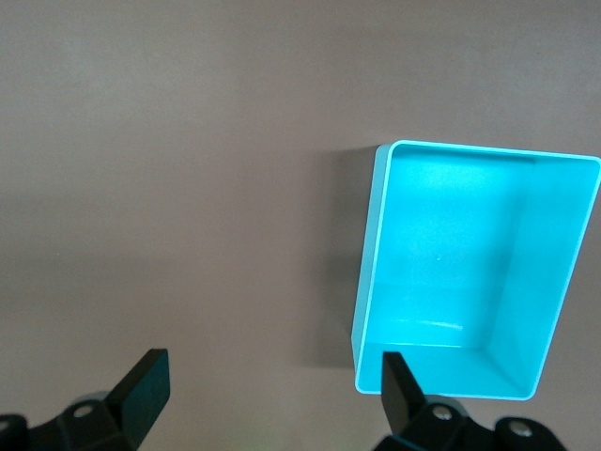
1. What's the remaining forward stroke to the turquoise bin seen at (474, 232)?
Approximately 35.6 centimetres.
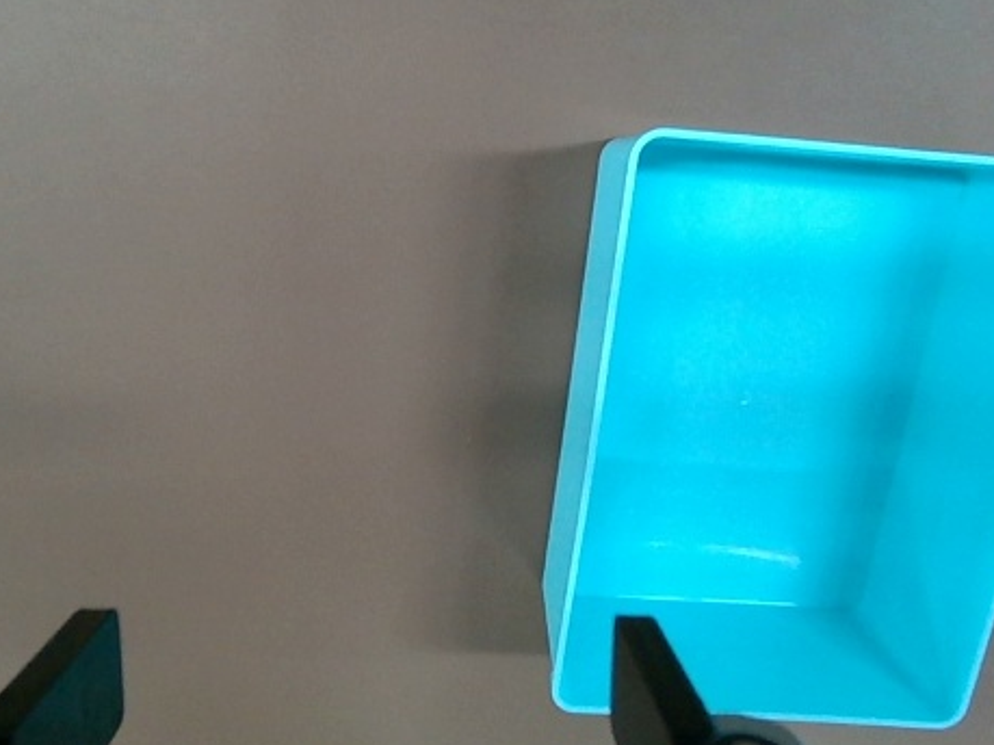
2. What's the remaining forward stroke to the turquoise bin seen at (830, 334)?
Approximately 35.5 centimetres.
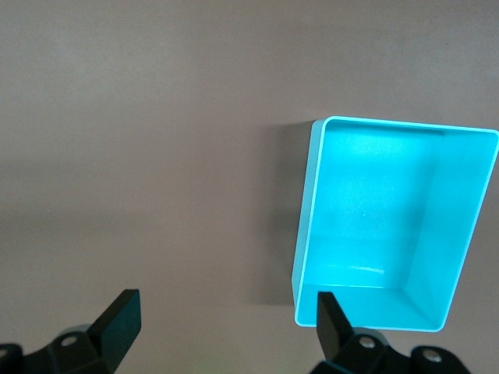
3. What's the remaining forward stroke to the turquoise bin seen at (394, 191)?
Approximately 35.5 centimetres.
